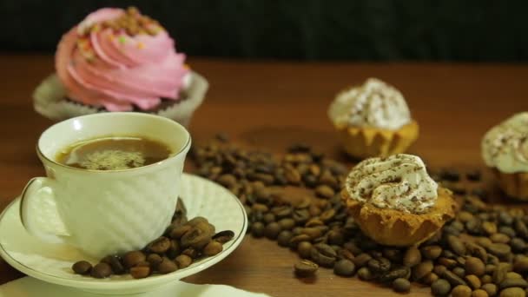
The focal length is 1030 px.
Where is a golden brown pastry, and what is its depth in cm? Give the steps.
Location: (397, 200)
Edges: (346, 181), (449, 219)
Size in the image = sqrt((449 - 346)**2 + (219 - 181)**2) = 110 px
Physical size ~ 5.3 cm
Distance = focal length * physical size / size in the image = 1030 * 5.3 / 110 = 49.6 cm
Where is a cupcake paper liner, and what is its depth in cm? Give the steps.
Location: (69, 109)
Edges: (33, 101), (201, 101)
Size in the image = 201 - 33 = 168 px
Physical size ~ 10.1 cm
Distance = focal length * physical size / size in the image = 1030 * 10.1 / 168 = 61.9 cm
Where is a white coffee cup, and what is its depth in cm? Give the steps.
Location: (108, 192)
Edges: (23, 225), (190, 143)
Size in the image = sqrt((190 - 23)**2 + (225 - 143)**2) = 186 px
Physical size ~ 8.3 cm
Distance = focal length * physical size / size in the image = 1030 * 8.3 / 186 = 46.0 cm
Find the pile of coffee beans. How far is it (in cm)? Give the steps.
Location: (164, 249)
Edges: (75, 272), (232, 232)
Size in the image = sqrt((232 - 75)**2 + (272 - 232)**2) = 162 px
Physical size ~ 7.2 cm
Distance = focal length * physical size / size in the image = 1030 * 7.2 / 162 = 45.8 cm
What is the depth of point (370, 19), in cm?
82.8
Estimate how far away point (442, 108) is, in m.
0.697
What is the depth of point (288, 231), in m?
0.522
